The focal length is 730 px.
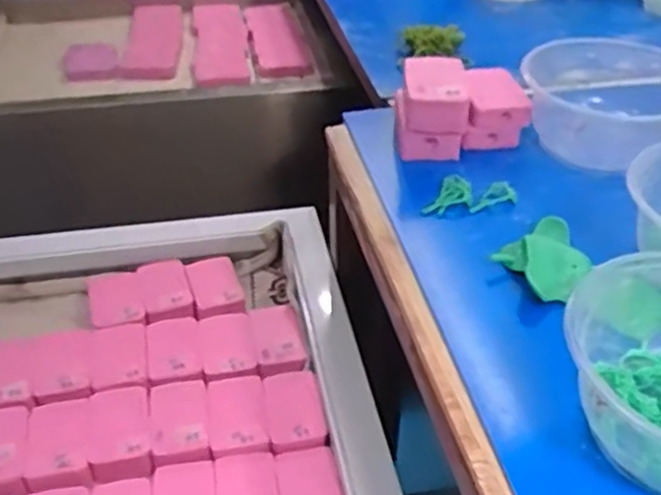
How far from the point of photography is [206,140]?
90.0cm

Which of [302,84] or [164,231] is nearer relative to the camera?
[164,231]

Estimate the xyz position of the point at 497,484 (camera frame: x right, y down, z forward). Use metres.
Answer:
(0.079, 0.111, 0.339)

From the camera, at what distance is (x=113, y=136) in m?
0.89

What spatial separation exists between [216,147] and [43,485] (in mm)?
483

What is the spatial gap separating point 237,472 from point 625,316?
1.000 ft

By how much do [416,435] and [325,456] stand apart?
1.870 ft

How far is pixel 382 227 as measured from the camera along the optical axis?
0.49m

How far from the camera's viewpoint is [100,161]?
91.6 centimetres

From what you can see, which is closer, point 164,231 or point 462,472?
point 462,472

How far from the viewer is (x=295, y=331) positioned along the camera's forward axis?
0.65m

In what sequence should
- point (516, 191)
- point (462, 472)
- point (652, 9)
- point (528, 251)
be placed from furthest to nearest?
point (652, 9) > point (516, 191) > point (528, 251) > point (462, 472)

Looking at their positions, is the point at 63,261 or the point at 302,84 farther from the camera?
the point at 302,84

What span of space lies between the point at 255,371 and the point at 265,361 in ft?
0.05

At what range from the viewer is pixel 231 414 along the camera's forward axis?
22.82 inches

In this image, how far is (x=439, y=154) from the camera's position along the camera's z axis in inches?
22.58

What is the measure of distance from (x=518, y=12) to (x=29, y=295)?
0.63 meters

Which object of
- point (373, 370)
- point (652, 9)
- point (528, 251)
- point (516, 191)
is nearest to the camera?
point (528, 251)

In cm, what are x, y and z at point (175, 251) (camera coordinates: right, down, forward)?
(-15.4, 0.4, 73.3)

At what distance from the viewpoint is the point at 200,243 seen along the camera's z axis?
28.94 inches

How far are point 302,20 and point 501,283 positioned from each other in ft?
2.73

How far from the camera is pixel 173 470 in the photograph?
54.7 cm

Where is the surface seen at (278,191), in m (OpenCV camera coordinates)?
(-0.068, -0.073, 0.964)
